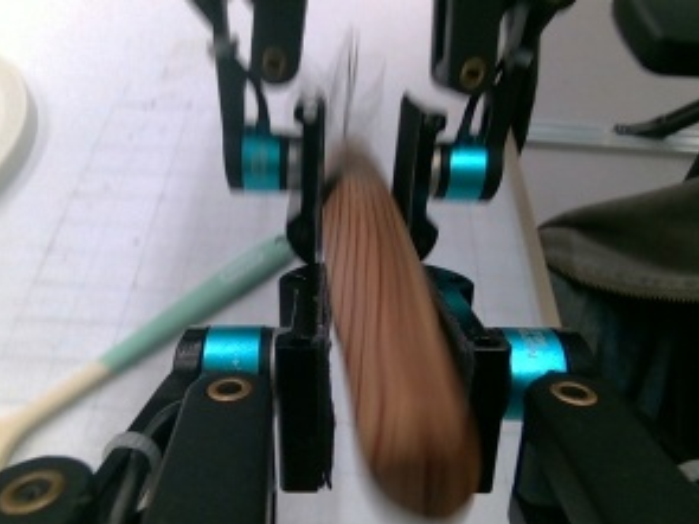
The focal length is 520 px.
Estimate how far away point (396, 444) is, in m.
0.07
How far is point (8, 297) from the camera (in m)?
0.24
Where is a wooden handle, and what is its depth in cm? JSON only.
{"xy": [418, 437], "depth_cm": 6.7}
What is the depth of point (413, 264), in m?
0.09
